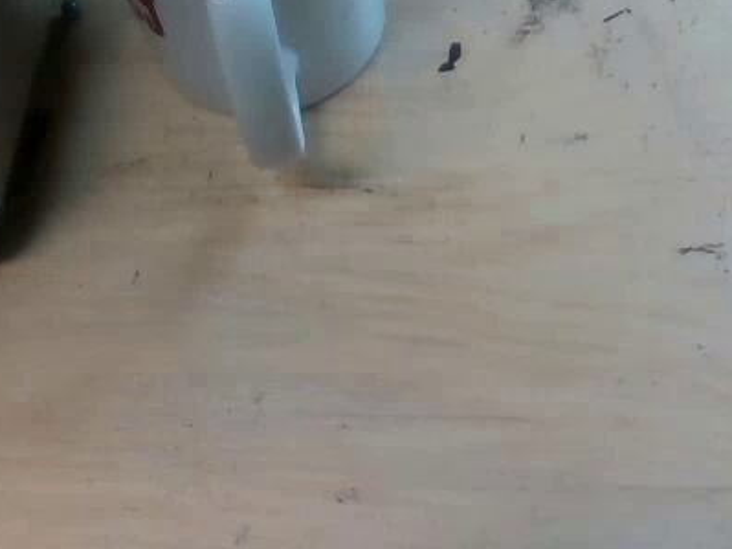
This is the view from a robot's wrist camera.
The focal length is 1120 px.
From the viewpoint of this photo, the surface at (210,252) is 33.4 centimeters away.
The surface at (432,145) appears at a camera distance of 34.4 centimeters.
The vector from the surface at (681,112) to the surface at (281,19) has a length of 12.3 centimeters.
From the lens, the surface at (580,118) is about 34.1 centimeters away.
